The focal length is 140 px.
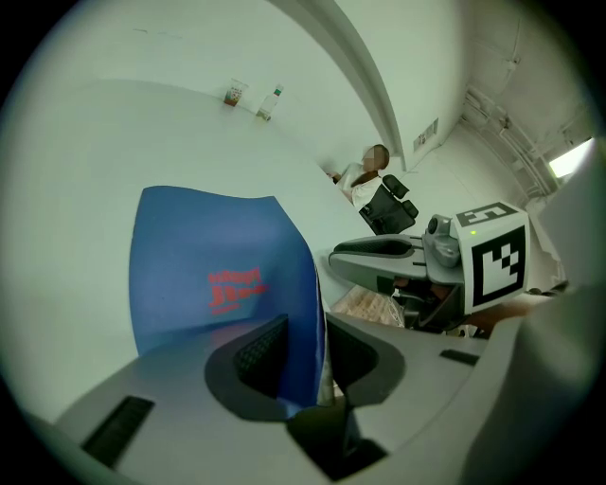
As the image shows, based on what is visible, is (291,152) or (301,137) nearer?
(291,152)

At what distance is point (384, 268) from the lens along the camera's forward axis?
0.123 m

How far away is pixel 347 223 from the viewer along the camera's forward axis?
0.345 meters

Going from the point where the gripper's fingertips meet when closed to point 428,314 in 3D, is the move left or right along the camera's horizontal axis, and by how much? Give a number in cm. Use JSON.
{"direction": "right", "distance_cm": 11.8}

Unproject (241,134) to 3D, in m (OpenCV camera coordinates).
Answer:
(-0.152, -0.270, 0.289)

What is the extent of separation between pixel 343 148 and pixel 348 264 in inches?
59.03

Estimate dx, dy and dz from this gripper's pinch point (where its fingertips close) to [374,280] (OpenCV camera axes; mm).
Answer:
(65, -16, 25)

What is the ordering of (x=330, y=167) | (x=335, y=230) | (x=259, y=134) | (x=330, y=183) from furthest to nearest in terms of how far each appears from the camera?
1. (x=330, y=167)
2. (x=330, y=183)
3. (x=259, y=134)
4. (x=335, y=230)

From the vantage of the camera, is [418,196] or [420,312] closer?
[420,312]

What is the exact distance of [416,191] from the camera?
2.164m

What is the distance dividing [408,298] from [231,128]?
1.583 feet

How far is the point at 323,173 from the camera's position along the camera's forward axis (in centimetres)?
52.6

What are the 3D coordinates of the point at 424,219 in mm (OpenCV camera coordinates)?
(2241, -454, 2164)

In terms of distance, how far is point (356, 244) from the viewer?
0.591 feet

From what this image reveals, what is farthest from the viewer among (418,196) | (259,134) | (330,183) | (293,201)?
(418,196)

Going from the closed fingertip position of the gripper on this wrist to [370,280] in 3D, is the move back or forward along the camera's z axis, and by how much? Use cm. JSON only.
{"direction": "forward", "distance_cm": 2.9}

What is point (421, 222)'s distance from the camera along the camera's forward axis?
220.5 cm

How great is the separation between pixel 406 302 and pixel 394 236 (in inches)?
3.31

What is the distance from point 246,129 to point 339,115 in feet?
3.210

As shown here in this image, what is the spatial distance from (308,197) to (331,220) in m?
0.068

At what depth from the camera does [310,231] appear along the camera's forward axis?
21.4cm

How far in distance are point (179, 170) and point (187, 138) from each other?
0.330ft

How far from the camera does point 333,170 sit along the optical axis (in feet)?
4.857

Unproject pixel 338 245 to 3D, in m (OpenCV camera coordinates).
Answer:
(0.046, 0.003, 0.185)

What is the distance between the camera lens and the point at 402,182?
2268mm

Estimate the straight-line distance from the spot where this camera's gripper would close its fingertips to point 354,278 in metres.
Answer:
0.066

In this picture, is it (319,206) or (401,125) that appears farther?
(401,125)
